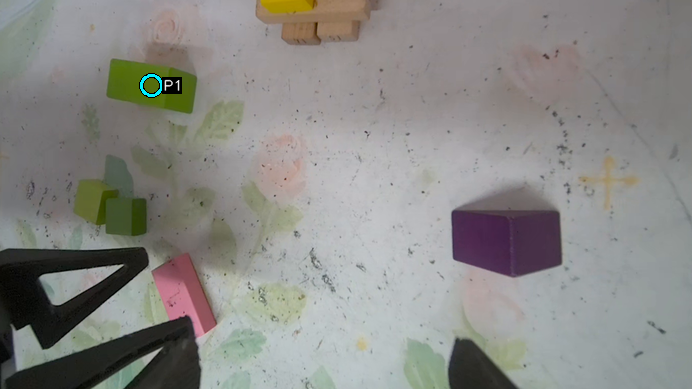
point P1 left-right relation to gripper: Left.
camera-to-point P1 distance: 10 inches.
